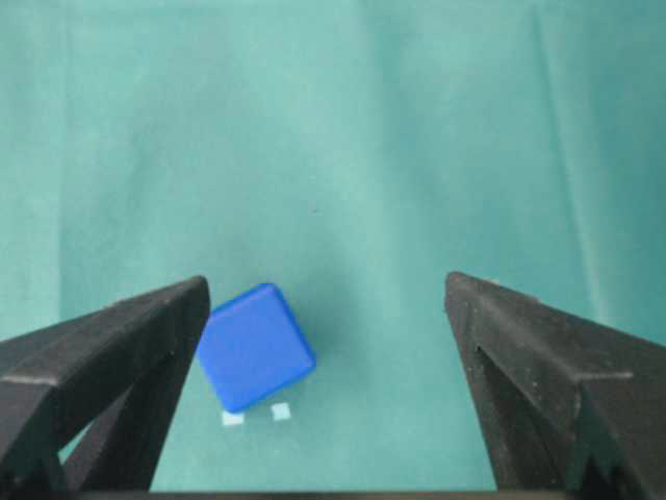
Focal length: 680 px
point (447, 265) z-depth ... 0.303 m
point (95, 225) z-depth ... 0.286 m
point-to-point distance point (95, 225)–point (83, 273) ... 0.021 m
point (595, 376) camera distance ... 0.087 m
